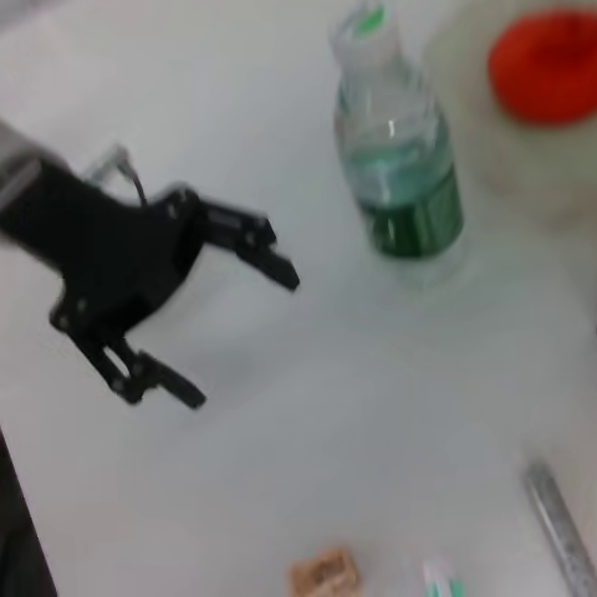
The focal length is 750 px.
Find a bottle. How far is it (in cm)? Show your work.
Location: (393, 136)
Edge pixels: (338, 142), (445, 123)
Size in the image = sqrt((445 - 338)^2 + (142 - 123)^2) = 109 px
Actual size ≈ 5.6 cm
Depth = focal length * actual size / size in the image = 750 * 5.6 / 109 = 38.5 cm
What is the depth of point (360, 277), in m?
0.482
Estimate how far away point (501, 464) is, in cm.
39.2
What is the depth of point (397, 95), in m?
0.361
